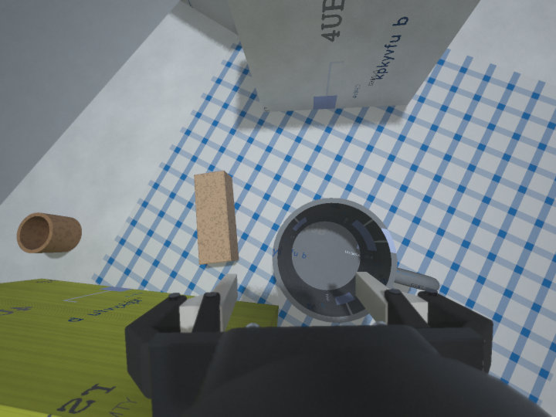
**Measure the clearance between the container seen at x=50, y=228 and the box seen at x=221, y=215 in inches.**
5.3

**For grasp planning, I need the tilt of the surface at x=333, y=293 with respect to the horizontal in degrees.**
85

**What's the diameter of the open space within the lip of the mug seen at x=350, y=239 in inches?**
2.8

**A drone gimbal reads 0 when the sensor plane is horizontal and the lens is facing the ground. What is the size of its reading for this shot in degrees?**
11

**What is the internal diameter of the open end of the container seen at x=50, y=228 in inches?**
1.2

